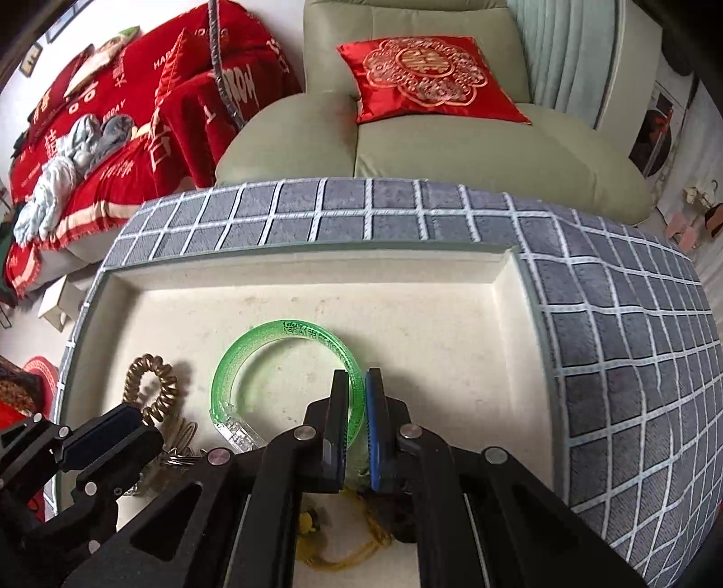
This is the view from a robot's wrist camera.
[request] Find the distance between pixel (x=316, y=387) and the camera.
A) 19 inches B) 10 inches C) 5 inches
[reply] C)
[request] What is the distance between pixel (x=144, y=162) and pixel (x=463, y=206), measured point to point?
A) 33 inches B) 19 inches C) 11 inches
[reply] A)
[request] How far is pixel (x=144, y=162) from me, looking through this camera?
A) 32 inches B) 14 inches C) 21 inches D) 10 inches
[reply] C)
